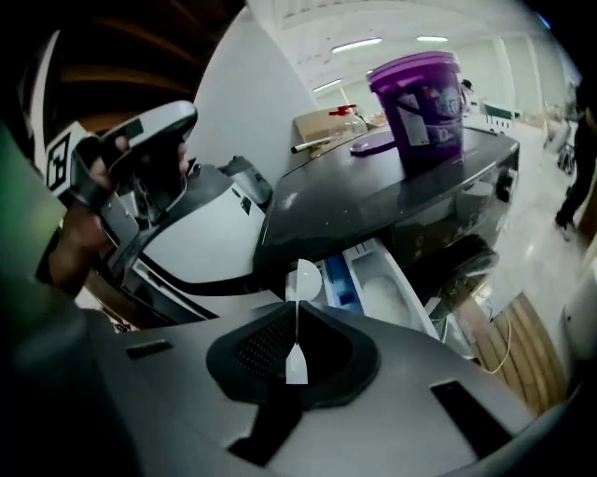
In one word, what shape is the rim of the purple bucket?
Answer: Round
Depth check: which is nearer the camera, point column 187, row 280 or point column 380, row 155?
Answer: Point column 380, row 155
Tell me the distance from the camera to the detergent drawer at column 409, row 287. Report lengths in mm. No need to be exact. Don't use digits.
Answer: One hundred twenty-seven millimetres
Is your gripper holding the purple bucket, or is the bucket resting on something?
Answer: Not held; resting on a dark surface.
Is distance camera to the dark washing machine at column 373, row 196 smaller than 100 millimetres? (Y/N)
Answer: N
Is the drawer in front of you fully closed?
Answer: No, it's open.
